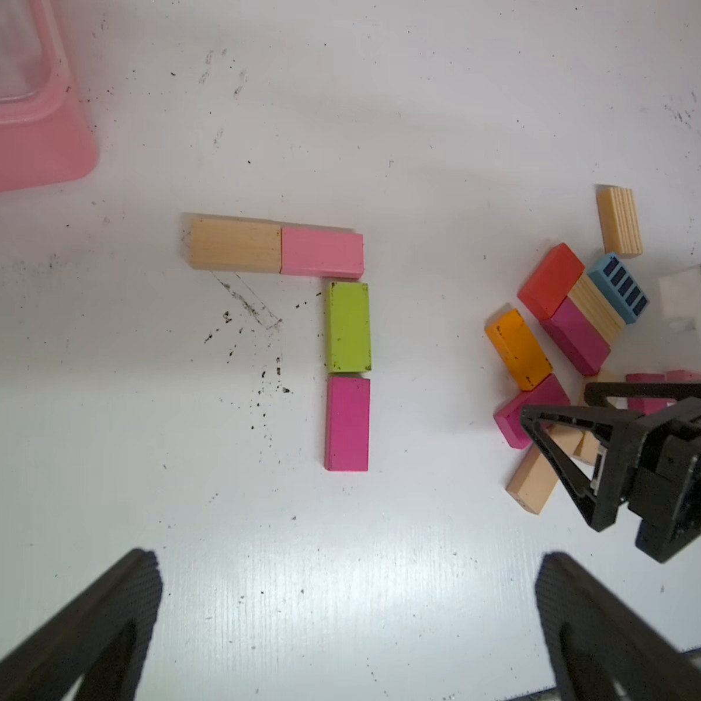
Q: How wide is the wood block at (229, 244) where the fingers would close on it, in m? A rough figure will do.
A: 0.03
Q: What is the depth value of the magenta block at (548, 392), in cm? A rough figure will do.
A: 31
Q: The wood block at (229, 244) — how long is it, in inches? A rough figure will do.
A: 2
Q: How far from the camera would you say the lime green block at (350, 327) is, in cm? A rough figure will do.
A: 28
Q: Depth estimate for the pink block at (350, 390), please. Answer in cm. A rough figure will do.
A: 27
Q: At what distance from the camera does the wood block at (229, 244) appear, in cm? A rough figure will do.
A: 26
